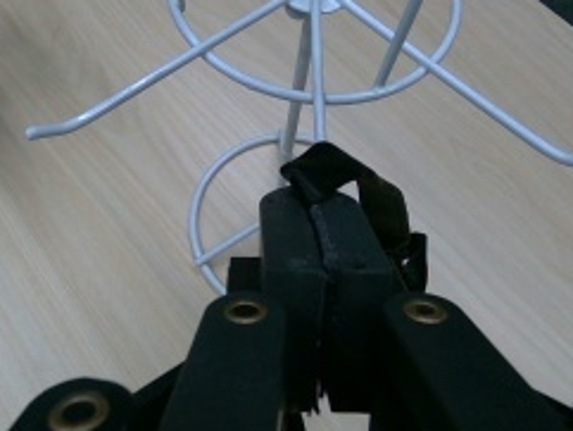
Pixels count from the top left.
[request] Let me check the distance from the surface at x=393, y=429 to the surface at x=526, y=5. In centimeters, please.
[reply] about 47.4cm
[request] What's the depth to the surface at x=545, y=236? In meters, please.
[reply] about 0.371m
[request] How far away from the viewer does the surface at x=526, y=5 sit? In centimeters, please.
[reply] about 45.3cm
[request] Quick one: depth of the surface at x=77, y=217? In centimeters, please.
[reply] about 34.9cm
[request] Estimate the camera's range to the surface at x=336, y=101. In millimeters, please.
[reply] about 156mm
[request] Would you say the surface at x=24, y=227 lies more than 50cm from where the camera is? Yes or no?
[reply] no
